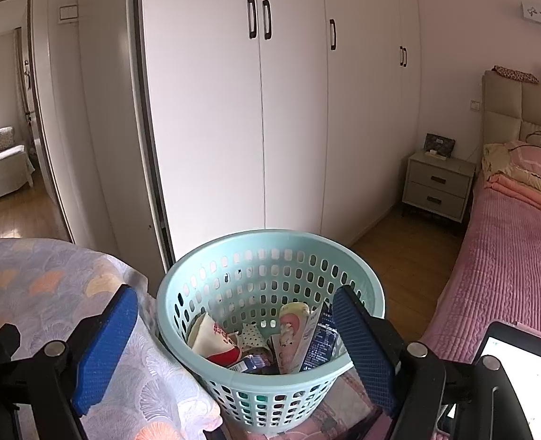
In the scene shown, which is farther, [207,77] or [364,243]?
[364,243]

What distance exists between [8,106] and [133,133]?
15.274ft

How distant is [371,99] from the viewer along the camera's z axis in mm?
1295

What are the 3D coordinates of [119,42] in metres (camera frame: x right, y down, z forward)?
(-0.334, -0.410, 0.510)

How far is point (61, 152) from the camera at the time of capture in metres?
0.87

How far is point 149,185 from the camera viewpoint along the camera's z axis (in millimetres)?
640

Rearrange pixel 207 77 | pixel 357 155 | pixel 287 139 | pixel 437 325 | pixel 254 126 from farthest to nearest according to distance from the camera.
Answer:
pixel 357 155 > pixel 287 139 > pixel 254 126 > pixel 207 77 > pixel 437 325

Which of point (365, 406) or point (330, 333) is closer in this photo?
point (330, 333)

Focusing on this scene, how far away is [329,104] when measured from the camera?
40.92 inches

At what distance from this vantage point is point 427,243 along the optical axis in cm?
165.6

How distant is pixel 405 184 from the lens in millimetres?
1891

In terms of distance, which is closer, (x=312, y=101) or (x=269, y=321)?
(x=269, y=321)

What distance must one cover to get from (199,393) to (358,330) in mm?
270

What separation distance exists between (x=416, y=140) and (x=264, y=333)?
6.925ft

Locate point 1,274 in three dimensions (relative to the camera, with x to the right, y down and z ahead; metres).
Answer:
(-0.390, 0.084, 0.283)

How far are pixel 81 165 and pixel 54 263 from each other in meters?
0.81

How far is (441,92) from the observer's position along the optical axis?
5.705ft

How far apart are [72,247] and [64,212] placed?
0.79 m

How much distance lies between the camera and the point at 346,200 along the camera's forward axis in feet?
4.60

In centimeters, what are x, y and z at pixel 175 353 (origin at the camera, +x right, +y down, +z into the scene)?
(-8.9, 12.9, 24.8)

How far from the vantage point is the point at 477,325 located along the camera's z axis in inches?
17.76

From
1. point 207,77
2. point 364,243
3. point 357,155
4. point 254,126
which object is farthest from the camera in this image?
point 364,243

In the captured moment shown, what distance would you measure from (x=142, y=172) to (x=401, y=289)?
125.6cm
